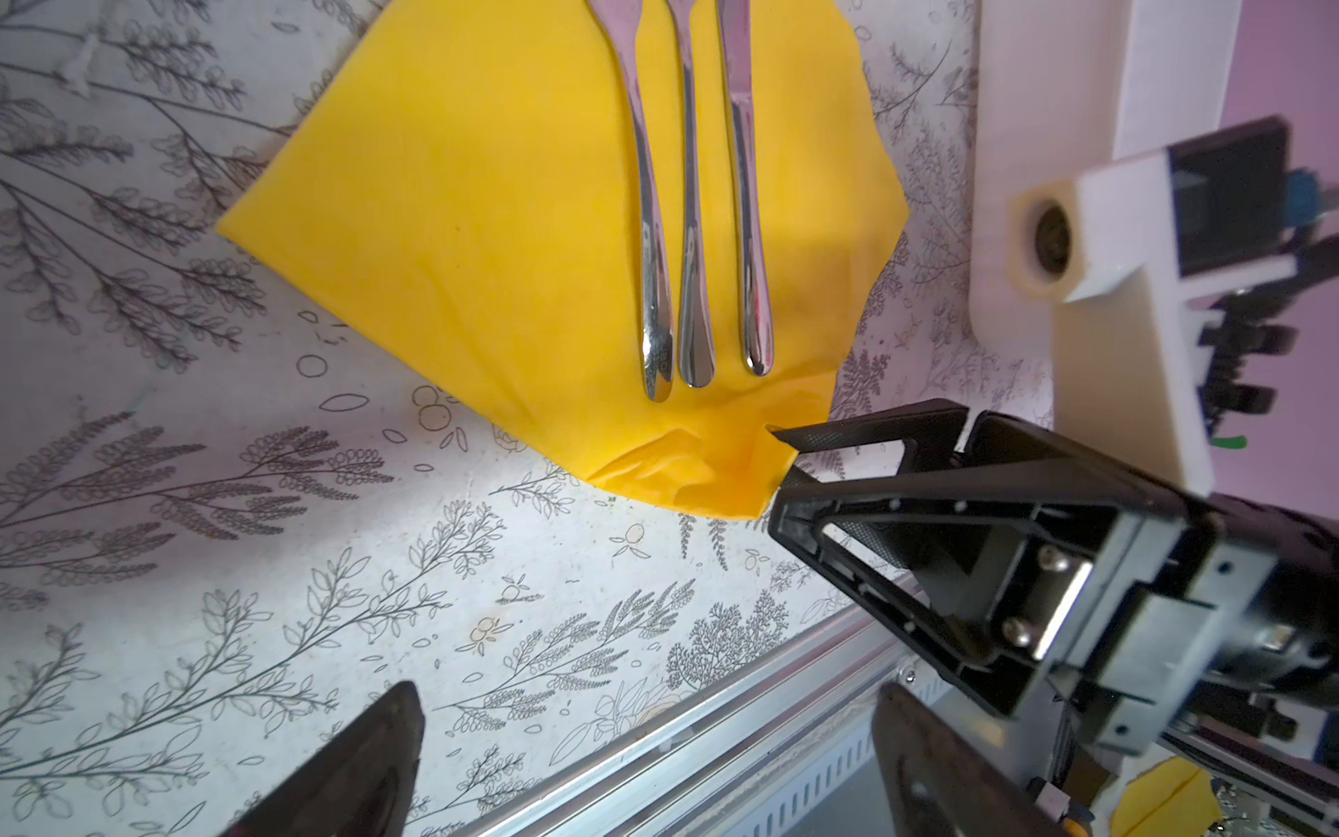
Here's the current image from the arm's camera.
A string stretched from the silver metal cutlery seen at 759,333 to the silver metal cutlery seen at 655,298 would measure 5.3 centimeters.
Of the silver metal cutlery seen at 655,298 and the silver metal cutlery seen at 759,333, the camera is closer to the silver metal cutlery seen at 655,298.
